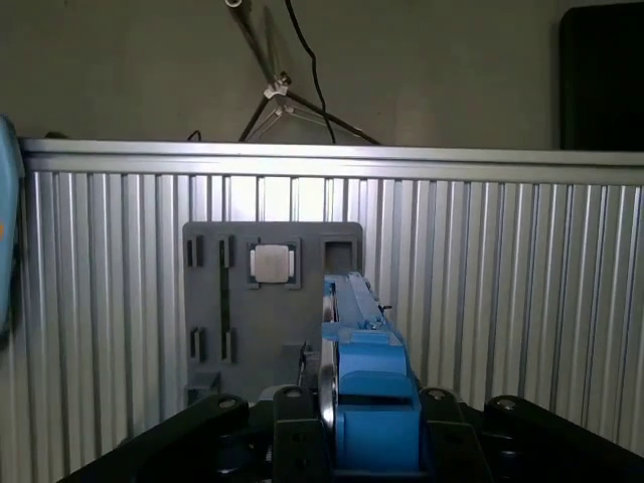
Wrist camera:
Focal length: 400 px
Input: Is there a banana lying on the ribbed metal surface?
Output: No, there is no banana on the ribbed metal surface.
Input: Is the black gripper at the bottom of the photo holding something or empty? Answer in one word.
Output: Holding
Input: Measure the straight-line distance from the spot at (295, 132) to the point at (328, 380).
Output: 1.108 meters
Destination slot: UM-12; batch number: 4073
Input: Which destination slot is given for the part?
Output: Slot UM-12
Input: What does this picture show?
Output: A black gripper holds a blue object over a ribbed metal surface with a grey plate on it, with tripod-like legs and a dark cable beyond the edge.
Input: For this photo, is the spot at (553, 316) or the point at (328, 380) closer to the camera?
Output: the point at (328, 380)
